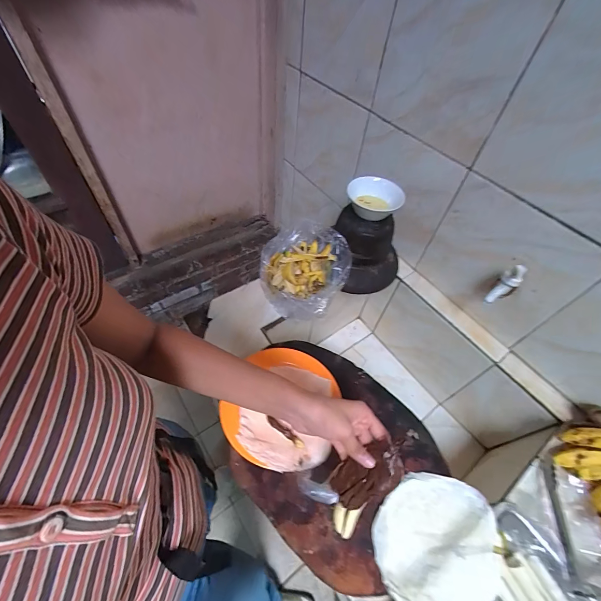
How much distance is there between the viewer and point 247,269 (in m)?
1.439

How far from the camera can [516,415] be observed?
0.709 m

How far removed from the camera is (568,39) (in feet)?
1.436

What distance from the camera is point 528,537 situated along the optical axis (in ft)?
1.538

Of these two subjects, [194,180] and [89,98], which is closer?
[89,98]

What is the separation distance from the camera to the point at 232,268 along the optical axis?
1.367 m

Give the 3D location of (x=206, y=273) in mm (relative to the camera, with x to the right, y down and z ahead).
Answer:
(-402, -115, 1304)

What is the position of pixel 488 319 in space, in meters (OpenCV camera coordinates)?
(0.444, 0.046, 0.717)

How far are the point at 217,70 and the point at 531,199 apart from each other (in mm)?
1059

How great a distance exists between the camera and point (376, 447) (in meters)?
0.365

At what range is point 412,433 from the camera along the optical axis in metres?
0.565

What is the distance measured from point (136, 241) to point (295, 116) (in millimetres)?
688

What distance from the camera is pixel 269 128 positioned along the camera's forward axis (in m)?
1.018

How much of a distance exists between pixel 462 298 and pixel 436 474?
1.354ft

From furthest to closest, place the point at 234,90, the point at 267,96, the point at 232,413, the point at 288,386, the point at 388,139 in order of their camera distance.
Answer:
the point at 234,90
the point at 267,96
the point at 388,139
the point at 232,413
the point at 288,386

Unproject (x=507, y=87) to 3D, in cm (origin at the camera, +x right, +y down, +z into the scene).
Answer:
(35.9, -36.9, 52.7)

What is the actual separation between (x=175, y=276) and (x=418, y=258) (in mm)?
889

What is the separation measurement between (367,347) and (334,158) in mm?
588

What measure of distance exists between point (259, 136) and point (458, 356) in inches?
37.68

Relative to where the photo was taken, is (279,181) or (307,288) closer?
(307,288)

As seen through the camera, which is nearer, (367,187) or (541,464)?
(541,464)

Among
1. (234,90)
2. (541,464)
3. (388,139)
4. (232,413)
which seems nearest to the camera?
(232,413)

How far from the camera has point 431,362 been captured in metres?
0.857
